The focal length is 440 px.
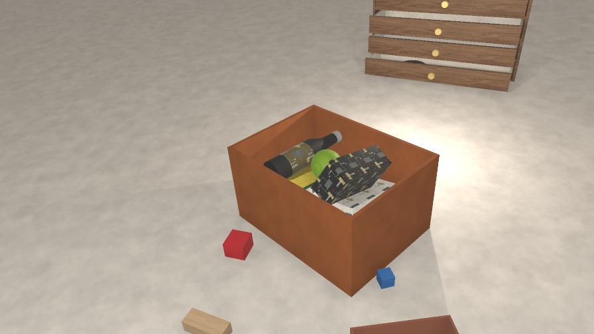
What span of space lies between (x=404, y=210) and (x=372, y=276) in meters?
0.164

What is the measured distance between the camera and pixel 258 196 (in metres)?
1.075

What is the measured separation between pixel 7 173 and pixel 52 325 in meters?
0.745

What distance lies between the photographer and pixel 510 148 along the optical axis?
1.392 m

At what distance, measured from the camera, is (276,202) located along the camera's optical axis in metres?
1.019

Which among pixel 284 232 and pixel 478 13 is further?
pixel 478 13

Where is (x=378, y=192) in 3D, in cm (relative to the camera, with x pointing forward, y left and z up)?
(104.7, -19.2, -6.0)

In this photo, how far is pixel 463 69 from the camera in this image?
5.658ft

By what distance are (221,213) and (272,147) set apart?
232 millimetres

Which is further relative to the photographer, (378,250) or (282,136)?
(282,136)

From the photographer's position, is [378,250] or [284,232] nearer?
[378,250]

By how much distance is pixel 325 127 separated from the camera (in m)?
1.239

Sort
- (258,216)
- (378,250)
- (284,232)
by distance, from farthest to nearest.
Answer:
(258,216) > (284,232) > (378,250)

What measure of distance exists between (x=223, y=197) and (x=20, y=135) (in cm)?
95.8

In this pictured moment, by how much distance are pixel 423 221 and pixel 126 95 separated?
56.07 inches

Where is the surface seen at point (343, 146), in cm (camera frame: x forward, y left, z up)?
(121.7, -12.7, 5.7)

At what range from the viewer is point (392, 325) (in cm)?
81.8

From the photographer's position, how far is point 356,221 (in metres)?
0.846

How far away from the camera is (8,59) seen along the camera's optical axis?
2.444m

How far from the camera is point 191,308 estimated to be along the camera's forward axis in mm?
924

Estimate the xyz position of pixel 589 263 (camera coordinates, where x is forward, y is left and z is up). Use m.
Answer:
(0.990, -0.653, -0.216)

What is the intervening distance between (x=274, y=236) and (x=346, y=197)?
0.219 m

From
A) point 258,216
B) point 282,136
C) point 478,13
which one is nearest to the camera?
point 258,216
